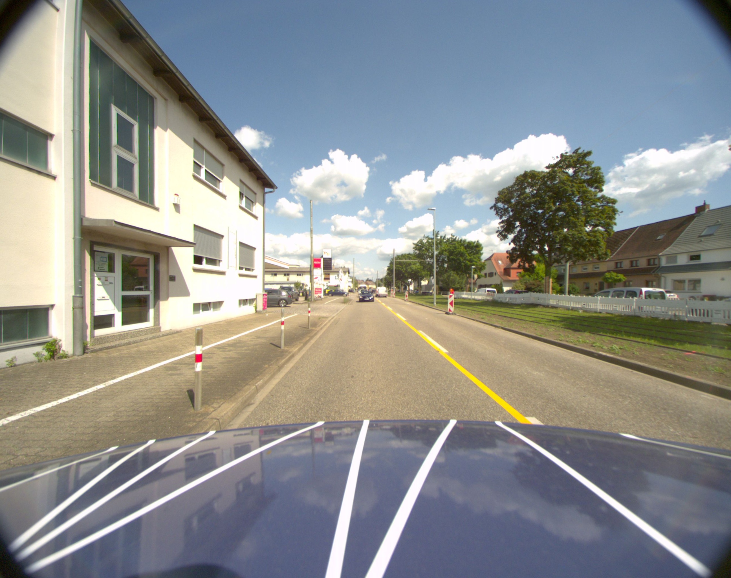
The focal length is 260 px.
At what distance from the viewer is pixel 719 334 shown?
9760 mm

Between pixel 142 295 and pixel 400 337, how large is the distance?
7.70 meters

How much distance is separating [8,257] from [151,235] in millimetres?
3060

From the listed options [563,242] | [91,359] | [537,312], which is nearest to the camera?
[91,359]

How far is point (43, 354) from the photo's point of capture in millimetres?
4722

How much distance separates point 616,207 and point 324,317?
76.0ft

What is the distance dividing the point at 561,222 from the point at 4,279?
26.7 meters

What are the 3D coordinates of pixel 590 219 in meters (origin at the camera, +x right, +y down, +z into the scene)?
(16.60, -5.32, 19.03)

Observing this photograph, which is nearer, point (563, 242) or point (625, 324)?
point (625, 324)

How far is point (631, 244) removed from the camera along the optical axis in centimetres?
3411

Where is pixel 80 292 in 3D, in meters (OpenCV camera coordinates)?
(-5.97, 0.01, 5.36)

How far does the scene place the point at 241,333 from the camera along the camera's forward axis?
8.71 metres

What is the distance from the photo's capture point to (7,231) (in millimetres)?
4238

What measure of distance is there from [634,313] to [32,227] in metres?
22.9

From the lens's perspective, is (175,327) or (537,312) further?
(537,312)

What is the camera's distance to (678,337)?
9.17m

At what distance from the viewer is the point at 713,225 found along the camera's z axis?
26.4m

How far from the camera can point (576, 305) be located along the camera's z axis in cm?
1799

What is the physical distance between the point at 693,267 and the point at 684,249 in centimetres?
238

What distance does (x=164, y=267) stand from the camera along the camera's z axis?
765 cm

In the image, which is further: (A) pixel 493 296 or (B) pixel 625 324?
(A) pixel 493 296

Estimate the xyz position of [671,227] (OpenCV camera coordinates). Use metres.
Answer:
(36.68, -7.79, 30.92)

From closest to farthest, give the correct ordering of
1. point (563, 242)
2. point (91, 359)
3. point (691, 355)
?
1. point (91, 359)
2. point (691, 355)
3. point (563, 242)
